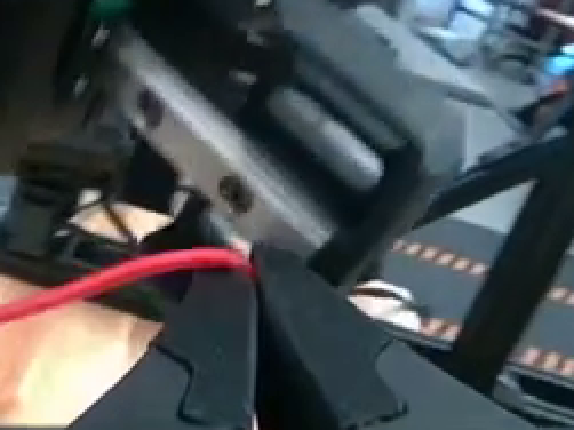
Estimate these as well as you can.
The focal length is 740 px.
How far off is point (x=527, y=206) from whoever took this picture? In meters, please.
Answer:
0.583 m.
Farther one, point (x=337, y=357) or point (x=126, y=321)?
Answer:
Point (x=126, y=321).
How far away from the viewer does point (x=433, y=271) sit? In meters, please.
Answer:
2.855 m.
Of point (x=419, y=421) and point (x=257, y=316), which lies nearer to the camera?
Answer:
Point (x=419, y=421).
Camera distance of point (x=81, y=252)? In meters, please.
Answer:
0.613 m.
how far apart point (x=81, y=252) and point (x=433, y=271)
In meters, please.
Answer:
2.354 m.
